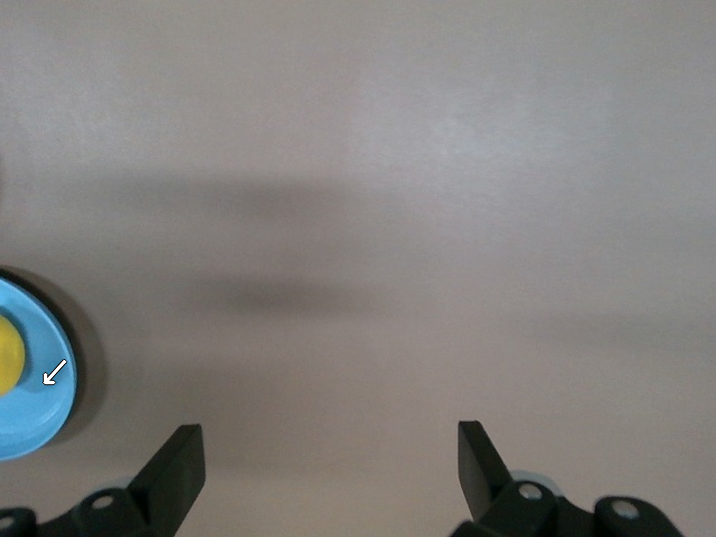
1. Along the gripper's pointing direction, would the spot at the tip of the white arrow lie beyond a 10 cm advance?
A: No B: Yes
B
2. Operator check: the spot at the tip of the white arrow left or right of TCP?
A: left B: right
A
